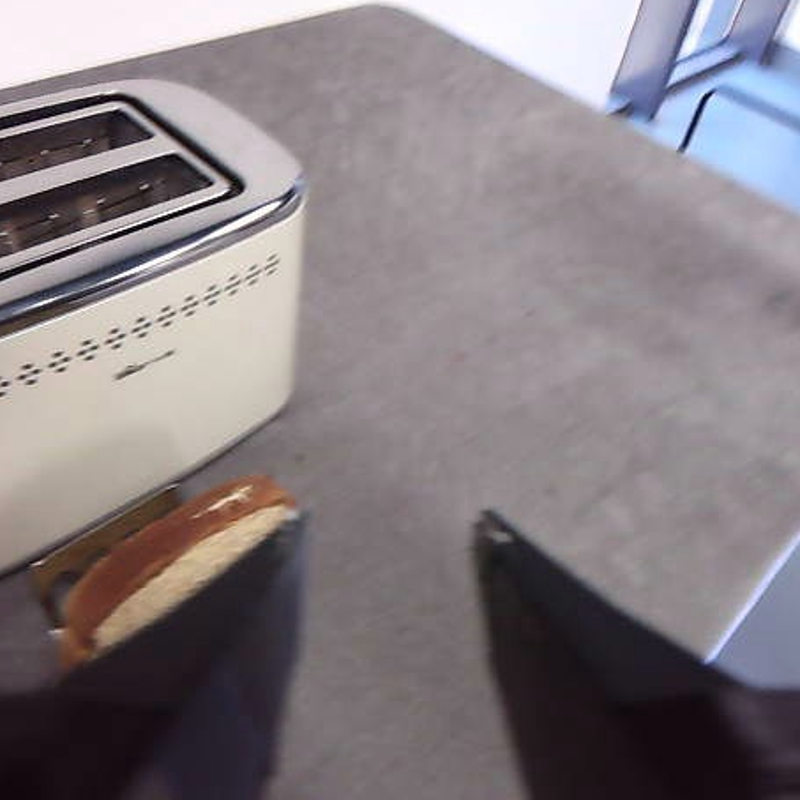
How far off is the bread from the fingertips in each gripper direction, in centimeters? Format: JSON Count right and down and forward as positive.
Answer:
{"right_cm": -8.4, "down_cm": 9.4, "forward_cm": 13.4}
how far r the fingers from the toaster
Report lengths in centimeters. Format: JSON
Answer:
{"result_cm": 25.7}
